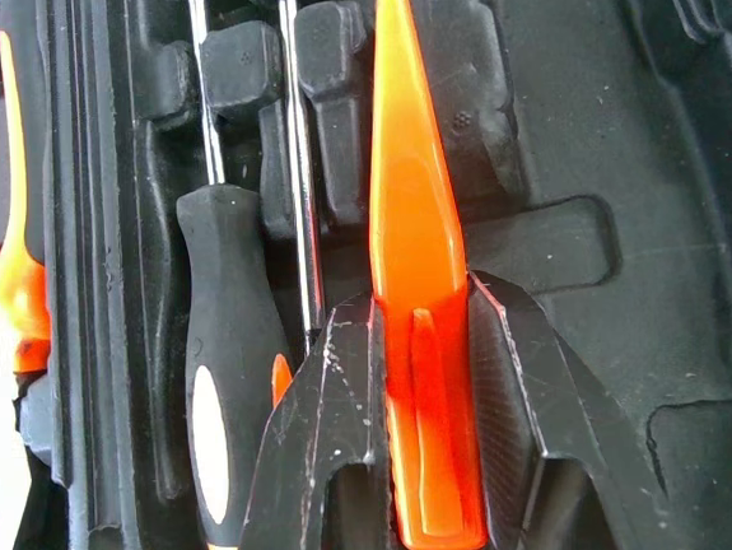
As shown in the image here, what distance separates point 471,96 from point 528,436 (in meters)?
0.06

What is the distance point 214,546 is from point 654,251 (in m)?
0.10

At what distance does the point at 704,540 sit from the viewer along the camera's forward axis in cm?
9.0

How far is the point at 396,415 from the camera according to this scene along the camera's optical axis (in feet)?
0.29

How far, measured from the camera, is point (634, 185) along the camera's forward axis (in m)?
0.10

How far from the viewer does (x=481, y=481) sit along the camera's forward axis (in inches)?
3.22

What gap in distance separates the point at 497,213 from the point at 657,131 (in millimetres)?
37

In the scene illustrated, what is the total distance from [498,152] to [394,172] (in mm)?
20

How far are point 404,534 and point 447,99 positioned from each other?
0.08m

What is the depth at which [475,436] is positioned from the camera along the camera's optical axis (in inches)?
3.31

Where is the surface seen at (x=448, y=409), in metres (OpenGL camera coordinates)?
(0.014, -0.023, -0.085)

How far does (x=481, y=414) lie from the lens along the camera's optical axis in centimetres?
8.0

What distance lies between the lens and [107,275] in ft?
0.35

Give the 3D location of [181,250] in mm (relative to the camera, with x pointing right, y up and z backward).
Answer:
(-40, 5, -111)

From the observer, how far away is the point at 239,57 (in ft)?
0.36

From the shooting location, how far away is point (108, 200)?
0.11 meters

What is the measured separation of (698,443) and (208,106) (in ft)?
0.40

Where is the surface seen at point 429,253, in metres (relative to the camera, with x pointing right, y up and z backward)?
(0.011, 0.004, -0.089)
